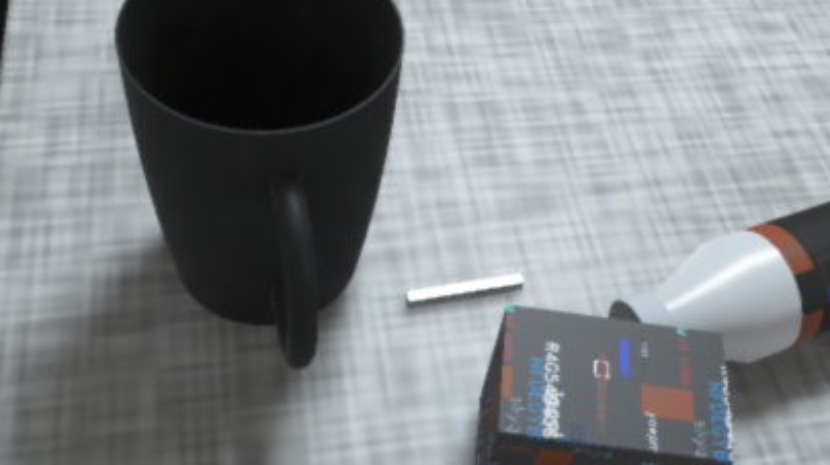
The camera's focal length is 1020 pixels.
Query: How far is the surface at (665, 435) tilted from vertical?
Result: 90 degrees
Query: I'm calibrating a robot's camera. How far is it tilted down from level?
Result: 53 degrees
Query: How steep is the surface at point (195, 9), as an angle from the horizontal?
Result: 88 degrees
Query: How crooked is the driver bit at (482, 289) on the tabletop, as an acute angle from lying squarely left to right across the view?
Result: 13 degrees
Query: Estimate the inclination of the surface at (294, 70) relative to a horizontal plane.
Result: 86 degrees
